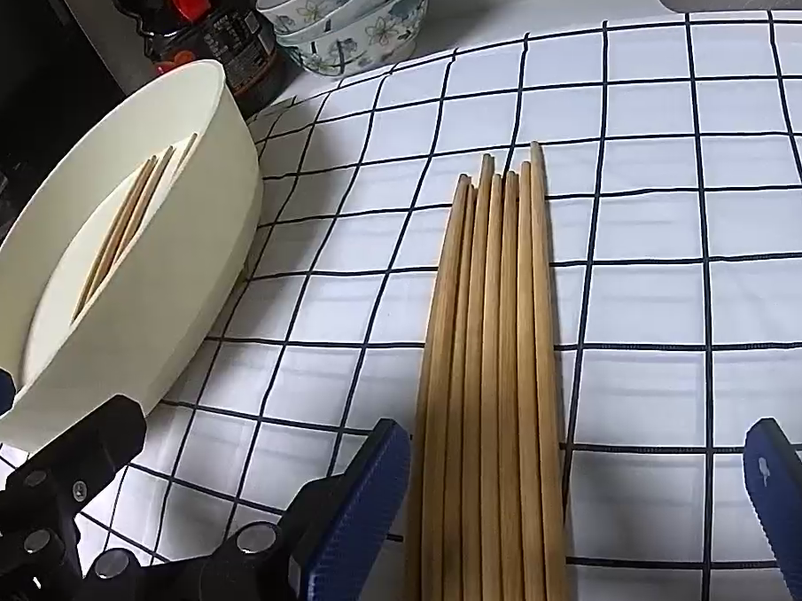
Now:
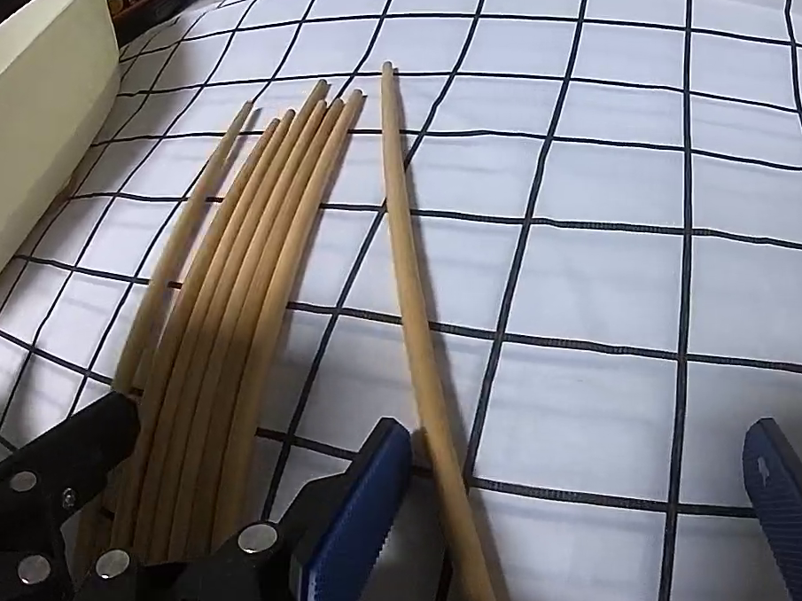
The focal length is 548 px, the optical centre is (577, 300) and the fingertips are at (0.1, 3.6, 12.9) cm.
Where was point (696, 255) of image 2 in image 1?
out of view
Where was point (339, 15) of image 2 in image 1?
[478, 91]
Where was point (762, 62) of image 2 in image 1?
out of view
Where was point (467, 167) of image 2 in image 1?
[644, 222]
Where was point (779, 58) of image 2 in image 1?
out of view
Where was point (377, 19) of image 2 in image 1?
[515, 92]
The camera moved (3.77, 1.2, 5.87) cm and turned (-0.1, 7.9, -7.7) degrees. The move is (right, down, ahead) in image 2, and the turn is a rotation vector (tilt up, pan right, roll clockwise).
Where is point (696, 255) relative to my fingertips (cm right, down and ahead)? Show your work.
Match in image 1: out of view, so can't triangulate
Depth by eye ≈ 15.2 cm
Right of the camera = (x - centre x) · depth / focal length = (696 - 577) · 15.2 / 548 = 3.3 cm
Down from the camera = (y - centre y) · depth / focal length = (255 - 300) · 15.2 / 548 = -1.2 cm
Offset = (right, down, depth) - fingertips = (3.3, -1.2, 15.2) - (0.1, 3.6, 12.9) = (3.2, -4.8, 2.3) cm
Would the fingertips close on that exact spot? no
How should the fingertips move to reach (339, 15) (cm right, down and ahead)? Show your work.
Match in image 1: (478, 91)
Lens distortion: too large to triangulate
Depth by eye ≈ 22.5 cm
Right of the camera ≈ -11.8 cm
Down from the camera ≈ -14.1 cm
Offset = (right, down, depth) - fingertips = (-11.8, -14.1, 22.5) - (0.1, 3.6, 12.9) = (-11.9, -17.7, 9.6) cm
Would the fingertips close on that exact spot? no
